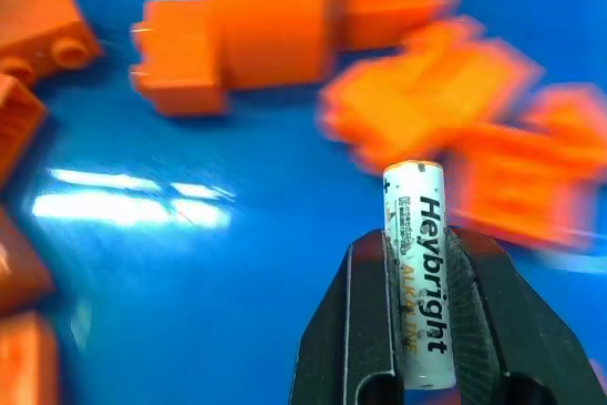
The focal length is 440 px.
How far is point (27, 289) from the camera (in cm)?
10.7
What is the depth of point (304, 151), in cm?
13.5
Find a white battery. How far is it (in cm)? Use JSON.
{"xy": [419, 273], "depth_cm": 9.2}
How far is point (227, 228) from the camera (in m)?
0.126
